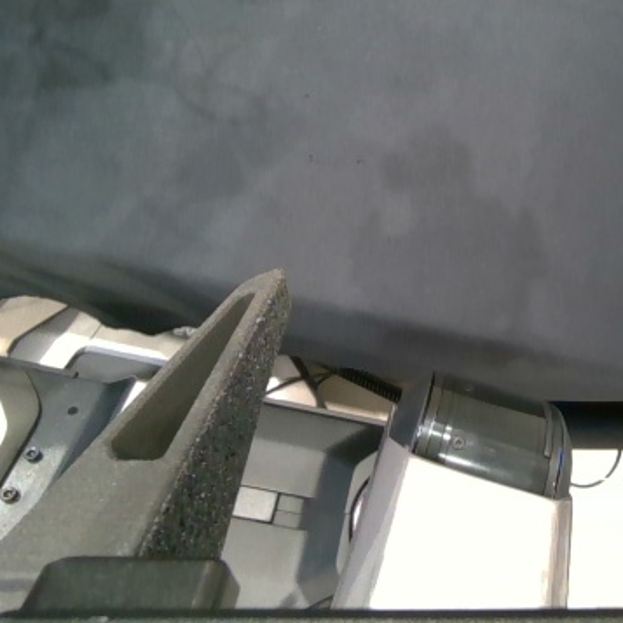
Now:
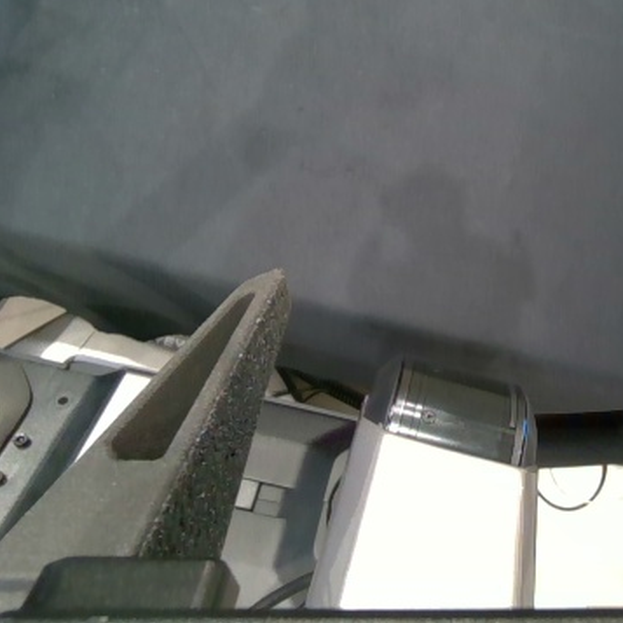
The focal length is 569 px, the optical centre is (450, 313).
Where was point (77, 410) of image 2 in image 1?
[88, 421]
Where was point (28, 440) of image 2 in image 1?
[40, 454]
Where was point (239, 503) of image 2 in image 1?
[257, 514]
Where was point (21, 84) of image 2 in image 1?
[10, 78]
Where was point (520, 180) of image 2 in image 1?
[541, 166]
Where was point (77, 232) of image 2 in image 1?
[77, 236]
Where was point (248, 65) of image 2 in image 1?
[249, 50]
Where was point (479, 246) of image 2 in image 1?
[498, 239]
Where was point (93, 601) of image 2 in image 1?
on the gripper
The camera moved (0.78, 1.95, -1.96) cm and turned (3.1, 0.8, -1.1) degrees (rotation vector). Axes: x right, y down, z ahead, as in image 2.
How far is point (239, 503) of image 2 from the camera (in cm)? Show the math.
Match in image 1: (257, 514)
Lens distortion: small
Without the rotation = (257, 514) rotated by (-3.1, -0.8, 1.1) degrees = (240, 546)
Shift in y = 546 - 503 = 43 px
Pixels from centre = 546 - 313 = 233 px
Depth = (focal length × move down - pixels from centre × move ahead) / shift = (569 × 1.95 - 233 × (-1.96)) / 43 = (1109.55 - (-456.68)) / 43 = 1566.23 / 43 = 36.4 cm
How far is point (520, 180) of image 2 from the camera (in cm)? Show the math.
Match in image 1: (541, 166)
Lens distortion: small
Without the rotation = (541, 166) rotated by (-3.1, -0.8, 1.1) degrees = (534, 200)
Shift in y = 200 - 180 = 20 px
Pixels from centre = 200 - 313 = -113 px
Depth = (focal length × move down - pixels from centre × move ahead) / shift = (569 × 1.95 - (-113) × (-1.96)) / 20 = (1109.55 - 221.48) / 20 = 888.07 / 20 = 44.4 cm
